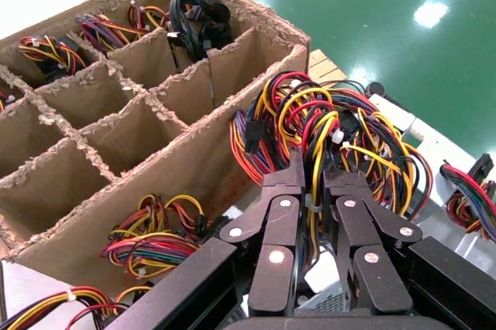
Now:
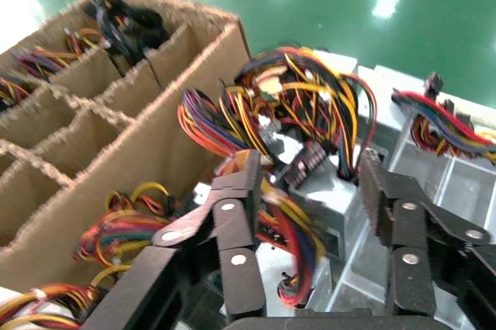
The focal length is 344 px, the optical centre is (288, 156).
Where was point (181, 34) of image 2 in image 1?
[246, 37]
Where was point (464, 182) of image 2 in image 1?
[478, 256]
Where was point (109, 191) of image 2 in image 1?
[146, 194]
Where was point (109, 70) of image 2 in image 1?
[165, 52]
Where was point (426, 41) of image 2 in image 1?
[466, 70]
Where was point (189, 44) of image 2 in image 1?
[250, 47]
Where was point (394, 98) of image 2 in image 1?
[442, 170]
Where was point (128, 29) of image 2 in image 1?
[194, 16]
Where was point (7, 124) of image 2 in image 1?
[57, 90]
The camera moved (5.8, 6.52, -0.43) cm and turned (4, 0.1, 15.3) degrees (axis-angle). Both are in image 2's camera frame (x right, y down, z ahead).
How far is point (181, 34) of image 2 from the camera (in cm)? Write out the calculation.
Match in image 1: (246, 37)
Lens distortion: small
Corrected for the turn = (246, 37) rotated by (-4, -0.1, -15.3) degrees = (220, 78)
Shift in y = 78 - 34 = 44 px
Pixels from centre = 78 - 156 = -78 px
Depth = (focal length · move down - pixels from centre · move ahead) / shift = (344 · 6.52 - (-78) · (-0.43)) / 44 = (2242.88 - 33.54) / 44 = 2209.34 / 44 = 50.2 cm
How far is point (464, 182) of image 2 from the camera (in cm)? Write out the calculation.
Match in image 1: (478, 256)
Lens distortion: small
Corrected for the turn = (478, 256) rotated by (-4, -0.1, -15.3) degrees = (504, 227)
Shift in y = 227 - 182 = 45 px
Pixels from centre = 227 - 156 = 71 px
Depth = (focal length · move down - pixels from centre · move ahead) / shift = (344 · 6.52 - 71 · (-0.43)) / 45 = (2242.88 - (-30.53)) / 45 = 2273.41 / 45 = 50.5 cm
